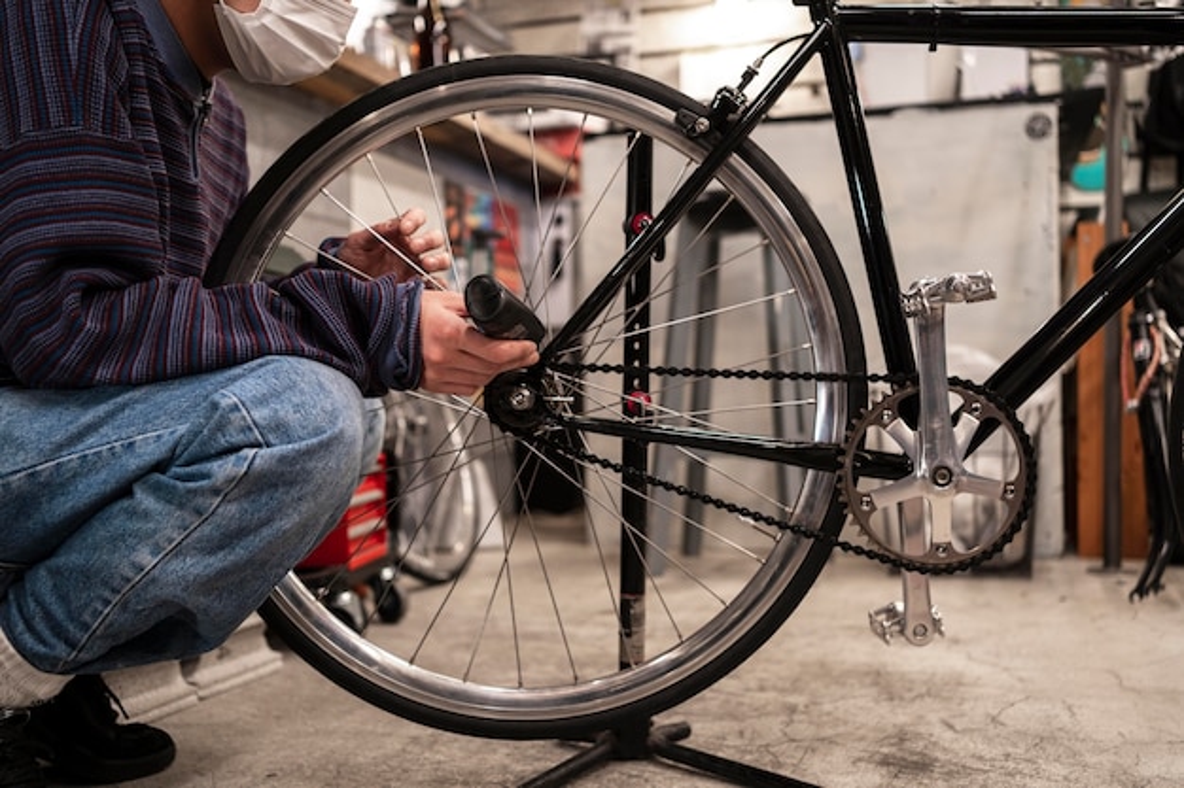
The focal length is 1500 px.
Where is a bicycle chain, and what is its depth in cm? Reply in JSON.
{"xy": [852, 428], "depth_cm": 131.4}
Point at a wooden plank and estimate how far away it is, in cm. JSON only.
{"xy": [1097, 437], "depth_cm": 244.4}
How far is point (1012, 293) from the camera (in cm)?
242.5
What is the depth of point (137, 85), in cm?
120.6
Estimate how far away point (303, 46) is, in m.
1.299
